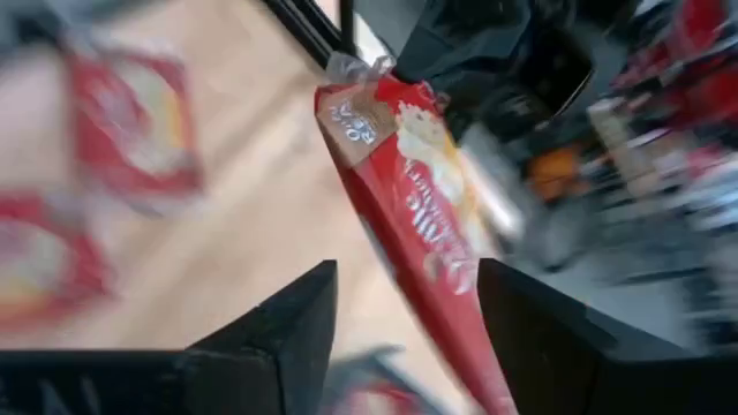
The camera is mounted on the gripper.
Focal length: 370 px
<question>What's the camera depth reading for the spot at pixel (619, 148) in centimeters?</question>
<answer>roughly 288.5cm</answer>
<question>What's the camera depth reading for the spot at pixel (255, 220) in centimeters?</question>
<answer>roughly 43.3cm</answer>
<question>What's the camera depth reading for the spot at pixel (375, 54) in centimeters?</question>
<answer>roughly 68.6cm</answer>
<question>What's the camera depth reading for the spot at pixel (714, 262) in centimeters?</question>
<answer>roughly 329.0cm</answer>
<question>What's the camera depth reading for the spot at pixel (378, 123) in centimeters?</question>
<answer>roughly 15.5cm</answer>
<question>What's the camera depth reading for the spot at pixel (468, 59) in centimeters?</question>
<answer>roughly 21.3cm</answer>
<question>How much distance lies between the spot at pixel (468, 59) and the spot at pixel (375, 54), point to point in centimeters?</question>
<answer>roughly 51.5cm</answer>
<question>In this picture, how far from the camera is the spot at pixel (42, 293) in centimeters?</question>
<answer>roughly 28.2cm</answer>
